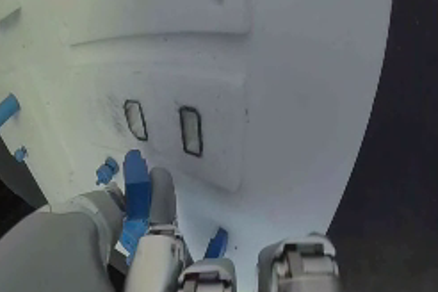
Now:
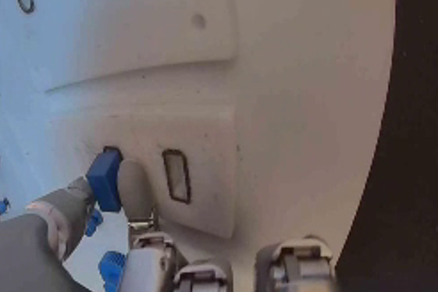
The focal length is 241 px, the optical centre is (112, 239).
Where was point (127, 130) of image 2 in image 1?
[148, 86]
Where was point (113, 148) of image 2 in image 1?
[134, 102]
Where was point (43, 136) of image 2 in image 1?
[66, 87]
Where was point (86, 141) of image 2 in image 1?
[108, 94]
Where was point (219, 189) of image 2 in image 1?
[228, 146]
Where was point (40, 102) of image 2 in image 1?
[65, 55]
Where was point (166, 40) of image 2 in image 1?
[188, 10]
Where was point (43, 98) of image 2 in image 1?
[69, 52]
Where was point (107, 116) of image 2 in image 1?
[130, 72]
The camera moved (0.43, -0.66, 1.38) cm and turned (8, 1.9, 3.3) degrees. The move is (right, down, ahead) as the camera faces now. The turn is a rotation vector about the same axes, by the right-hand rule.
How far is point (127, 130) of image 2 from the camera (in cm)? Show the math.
Same point in image 1: (148, 86)
Lens distortion: too large to triangulate
Estimated depth: about 10.5 cm
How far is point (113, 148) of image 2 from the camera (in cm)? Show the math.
Same point in image 1: (134, 102)
Lens distortion: too large to triangulate
Estimated depth: about 11.8 cm
